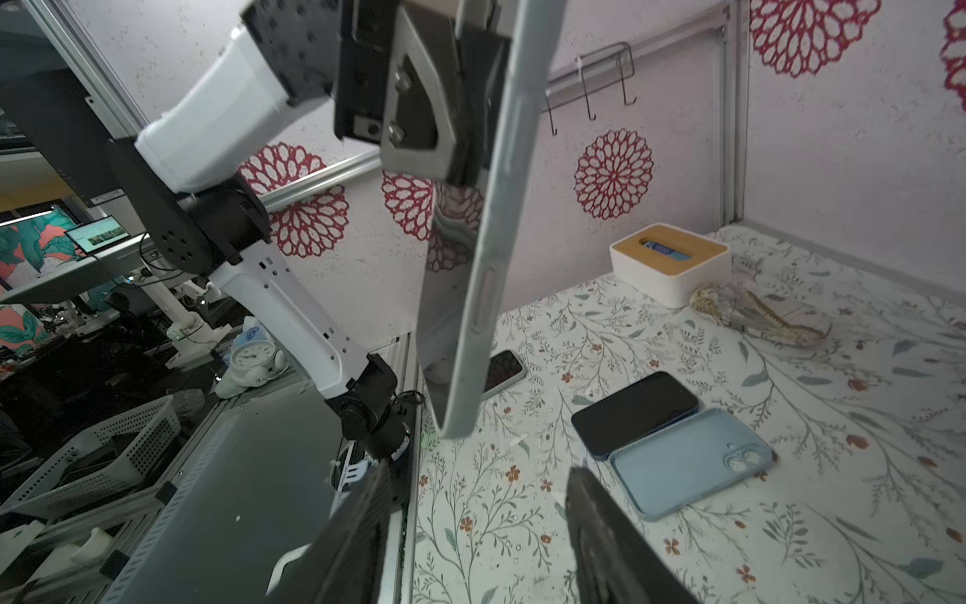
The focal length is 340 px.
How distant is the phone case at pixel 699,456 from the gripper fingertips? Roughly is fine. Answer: 38 centimeters, roughly.
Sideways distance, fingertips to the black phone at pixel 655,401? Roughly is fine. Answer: From here, 23 centimeters right.
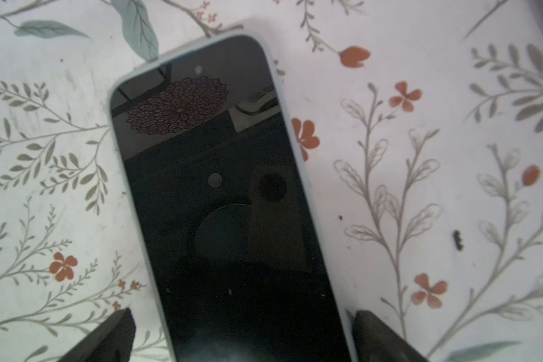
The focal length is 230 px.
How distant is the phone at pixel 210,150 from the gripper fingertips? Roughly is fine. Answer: 7 centimeters, roughly.
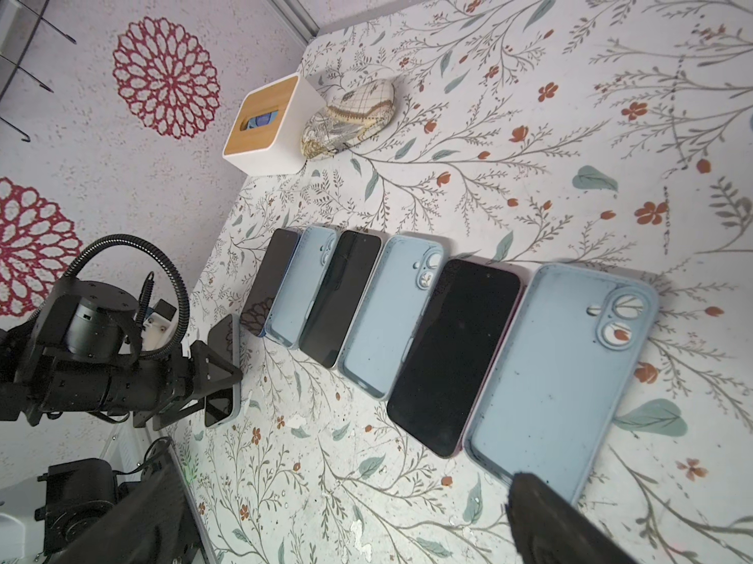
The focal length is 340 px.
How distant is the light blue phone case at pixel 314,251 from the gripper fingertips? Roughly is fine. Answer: 37 centimeters, roughly.
